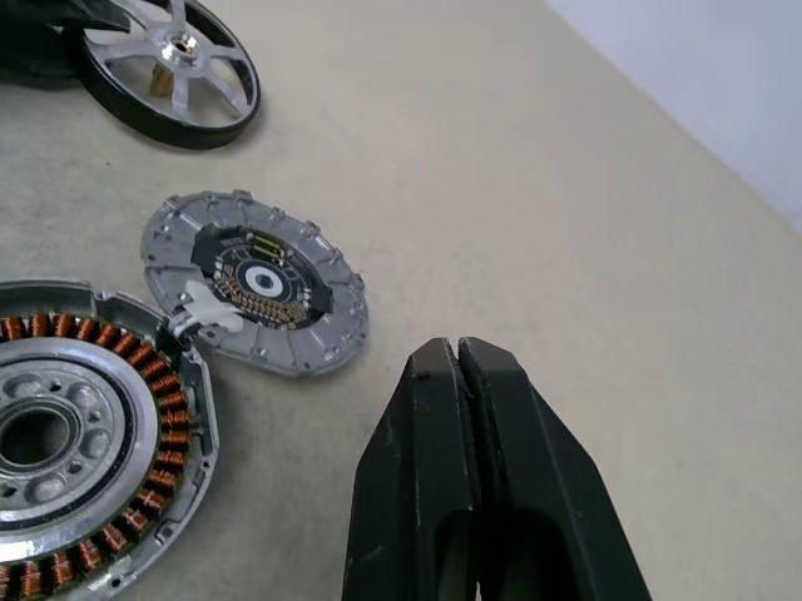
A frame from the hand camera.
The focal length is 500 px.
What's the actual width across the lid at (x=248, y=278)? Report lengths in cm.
8.9

